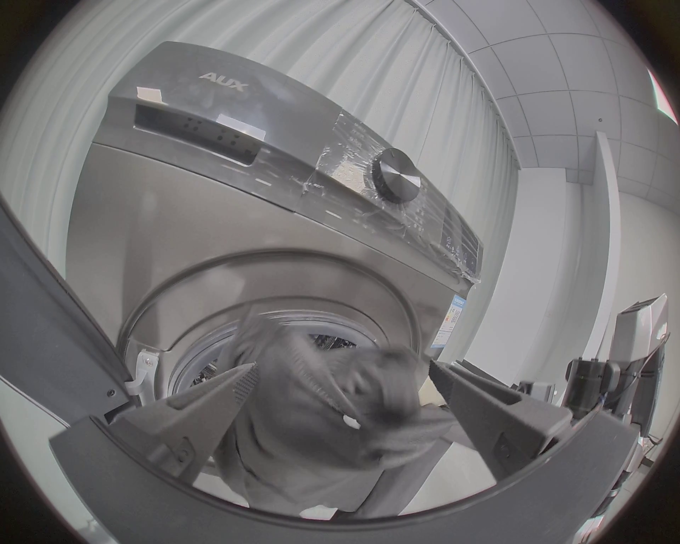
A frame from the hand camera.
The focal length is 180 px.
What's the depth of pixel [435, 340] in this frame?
0.316 metres

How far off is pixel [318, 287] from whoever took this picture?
0.191 metres

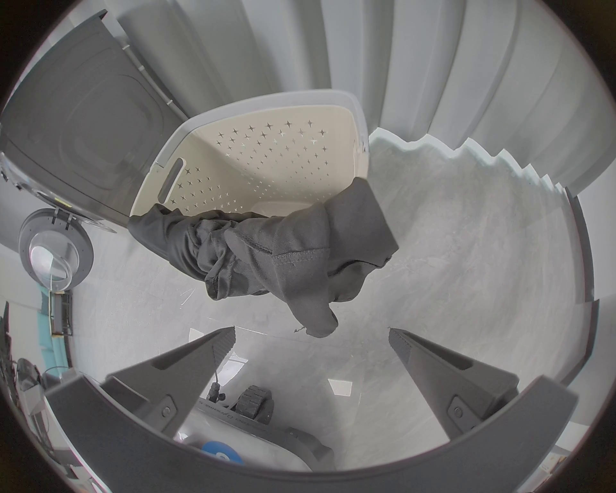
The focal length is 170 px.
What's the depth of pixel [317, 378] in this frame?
0.392 metres

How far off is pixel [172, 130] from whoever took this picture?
0.364 metres

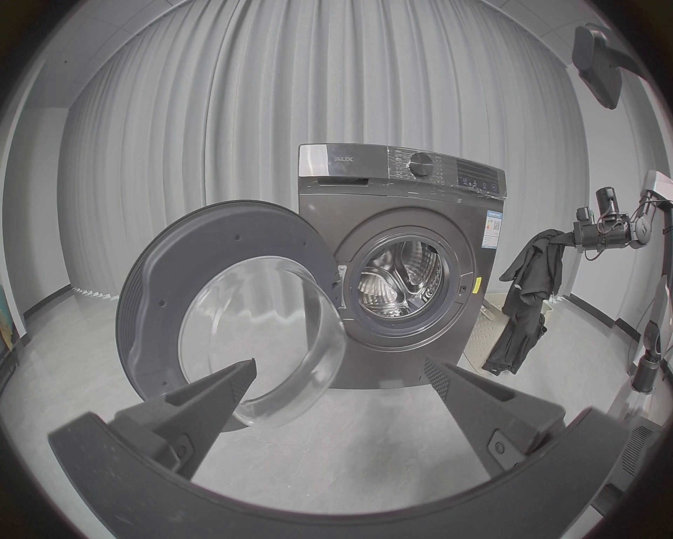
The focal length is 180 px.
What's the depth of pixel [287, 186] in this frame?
0.913 metres

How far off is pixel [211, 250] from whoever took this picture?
0.205 metres

